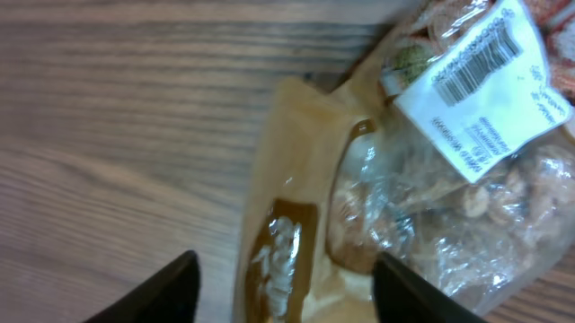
Tell me how far into the scene the spot at pixel <533, 290> sits, measured from the camera. [centimeters]
around 14.7 cm
Farther one, the spot at pixel <96, 275> or the spot at pixel <191, 306>?
the spot at pixel <96, 275>
I want to know how far the spot at pixel <195, 144> is from the camera. [centimeters]
around 15.5 cm
